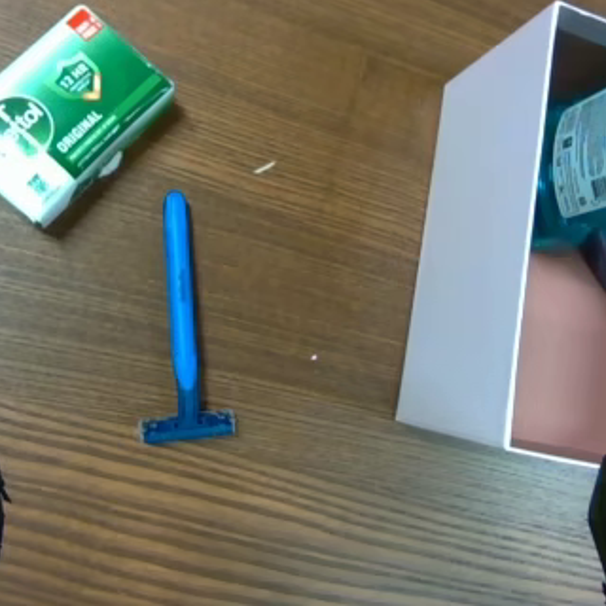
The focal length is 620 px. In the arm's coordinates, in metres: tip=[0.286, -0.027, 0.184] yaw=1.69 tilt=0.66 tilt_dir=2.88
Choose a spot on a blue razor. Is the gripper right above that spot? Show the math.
Blue razor: at (196, 425)
Spot straight below the gripper: (176, 400)
Offset right in the image ~ 0.009 m
Offset up in the image ~ -0.011 m
Image right, in the arm's axes = (cos(yaw), sin(yaw)) = (cos(1.69), sin(1.69)) = (-0.119, 0.993)
Image up, in the arm's axes = (-sin(yaw), cos(yaw)) = (-0.993, -0.119)
Move = offset right * image right + offset up * image up = 0.009 * (-0.119, 0.993) + (-0.011) * (-0.993, -0.119) = (0.010, 0.010) m
Goal = tip + move = (0.286, -0.027) + (0.010, 0.010) = (0.296, -0.017) m
Distance to move = sqrt(0.010**2 + 0.010**2) = 0.014 m
Lined up (within 0.02 m)? 0.014 < 0.02, so yes
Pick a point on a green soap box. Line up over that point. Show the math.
Green soap box: at (40, 133)
Spot straight below the gripper: (176, 400)
Offset right in the image ~ -0.062 m
Offset up in the image ~ 0.110 m
Image right, in the arm's axes = (cos(yaw), sin(yaw)) = (cos(1.69), sin(1.69)) = (-0.119, 0.993)
Image up, in the arm's axes = (-sin(yaw), cos(yaw)) = (-0.993, -0.119)
Move = offset right * image right + offset up * image up = -0.062 * (-0.119, 0.993) + 0.110 * (-0.993, -0.119) = (-0.102, -0.075) m
Goal = tip + move = (0.286, -0.027) + (-0.102, -0.075) = (0.184, -0.102) m
Distance to move = sqrt((-0.102)**2 + (-0.075)**2) = 0.127 m
Already lined up (within 0.02 m)? 0.127 >= 0.02, so no
